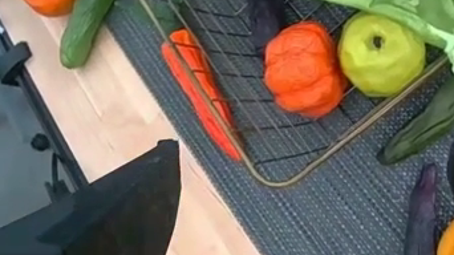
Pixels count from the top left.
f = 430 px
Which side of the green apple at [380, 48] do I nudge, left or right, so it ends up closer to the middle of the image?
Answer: Right
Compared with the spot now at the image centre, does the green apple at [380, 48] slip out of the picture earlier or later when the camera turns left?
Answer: Earlier
